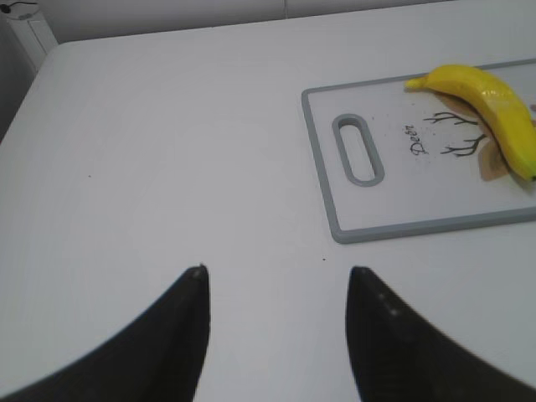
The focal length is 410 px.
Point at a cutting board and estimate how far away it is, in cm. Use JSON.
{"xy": [410, 163], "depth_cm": 43.4}
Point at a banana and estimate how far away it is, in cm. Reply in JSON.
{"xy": [490, 95], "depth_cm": 44.5}
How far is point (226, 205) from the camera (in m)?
0.429
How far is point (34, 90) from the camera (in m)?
0.593
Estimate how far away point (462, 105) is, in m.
0.483
